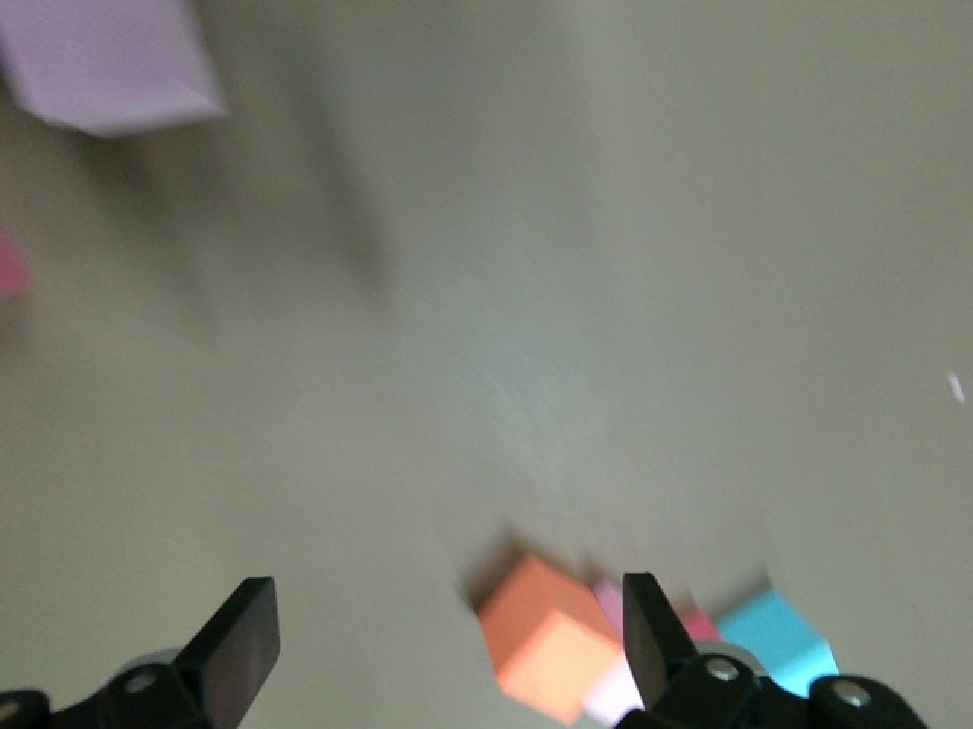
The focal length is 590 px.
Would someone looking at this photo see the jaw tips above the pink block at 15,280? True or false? false
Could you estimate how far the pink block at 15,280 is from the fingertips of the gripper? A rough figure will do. 28 cm
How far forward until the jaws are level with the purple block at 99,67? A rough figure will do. 7 cm
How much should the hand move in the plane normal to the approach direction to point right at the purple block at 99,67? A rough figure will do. left by 13 cm and up by 16 cm
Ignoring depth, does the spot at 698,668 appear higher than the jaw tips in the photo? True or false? false
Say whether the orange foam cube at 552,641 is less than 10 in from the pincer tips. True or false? true
